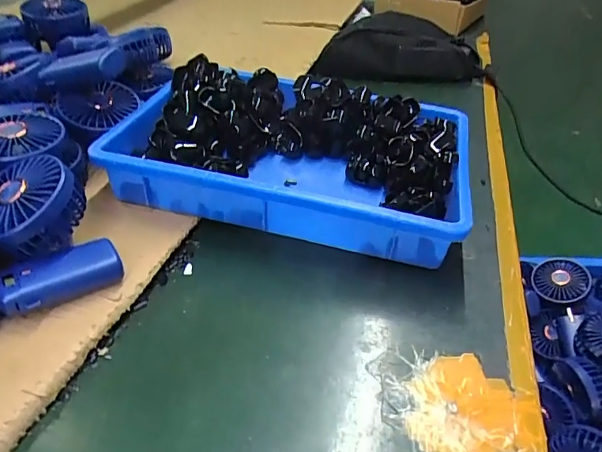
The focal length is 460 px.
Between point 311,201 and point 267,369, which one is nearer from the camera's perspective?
point 267,369

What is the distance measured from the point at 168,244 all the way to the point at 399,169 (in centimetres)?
25.1

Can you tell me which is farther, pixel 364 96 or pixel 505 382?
pixel 364 96

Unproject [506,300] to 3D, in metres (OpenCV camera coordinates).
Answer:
(0.182, 0.066, 0.411)

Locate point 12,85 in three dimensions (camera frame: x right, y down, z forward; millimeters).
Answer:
(-323, -157, 517)

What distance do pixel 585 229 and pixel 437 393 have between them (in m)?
1.570

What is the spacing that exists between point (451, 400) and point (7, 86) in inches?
21.68

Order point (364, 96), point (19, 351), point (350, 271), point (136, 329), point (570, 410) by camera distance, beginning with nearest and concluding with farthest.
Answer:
point (19, 351) < point (136, 329) < point (350, 271) < point (364, 96) < point (570, 410)

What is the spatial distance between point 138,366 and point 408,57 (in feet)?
2.201

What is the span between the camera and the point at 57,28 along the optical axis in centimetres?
68.9

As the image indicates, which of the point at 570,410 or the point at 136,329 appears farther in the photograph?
the point at 570,410

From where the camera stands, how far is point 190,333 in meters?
0.387

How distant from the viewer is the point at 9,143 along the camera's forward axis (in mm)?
424

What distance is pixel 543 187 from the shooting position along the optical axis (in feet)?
5.271

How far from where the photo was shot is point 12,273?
368 millimetres

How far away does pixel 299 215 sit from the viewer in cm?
42.8

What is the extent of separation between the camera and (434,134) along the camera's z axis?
51.2 cm

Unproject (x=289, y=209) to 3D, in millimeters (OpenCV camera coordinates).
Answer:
(-11, -16, 426)

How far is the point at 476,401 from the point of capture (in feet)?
1.099

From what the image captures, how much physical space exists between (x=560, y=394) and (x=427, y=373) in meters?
0.392

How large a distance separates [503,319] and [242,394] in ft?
0.747

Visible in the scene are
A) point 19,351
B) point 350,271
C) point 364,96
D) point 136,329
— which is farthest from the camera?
point 364,96

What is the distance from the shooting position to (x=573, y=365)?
0.656m
